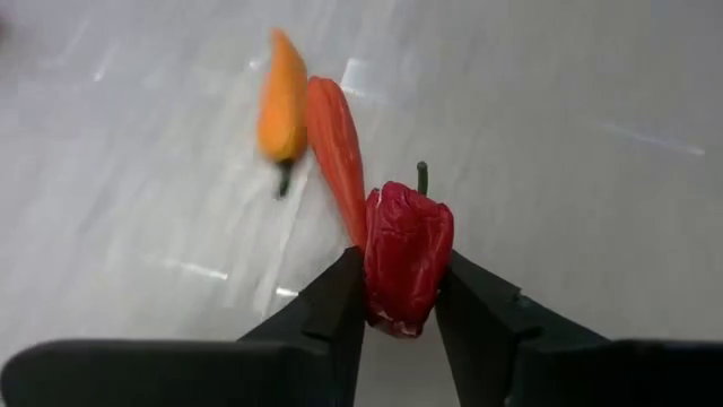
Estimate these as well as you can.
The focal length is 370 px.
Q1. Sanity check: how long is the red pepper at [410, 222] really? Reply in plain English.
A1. 3.7 centimetres end to end.

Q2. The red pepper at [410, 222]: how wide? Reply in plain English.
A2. I'd put it at 2.1 centimetres.

